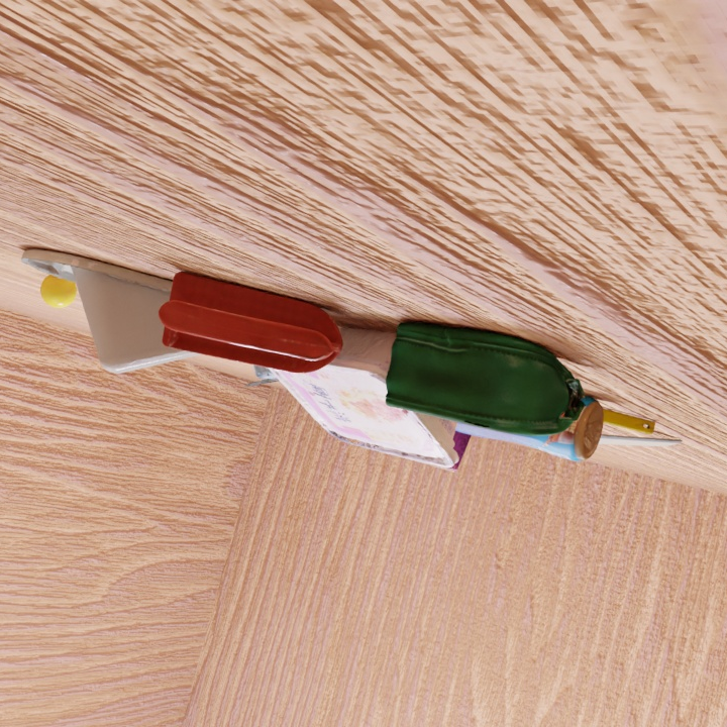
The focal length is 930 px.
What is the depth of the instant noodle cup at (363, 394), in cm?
83.2
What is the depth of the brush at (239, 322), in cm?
74.5
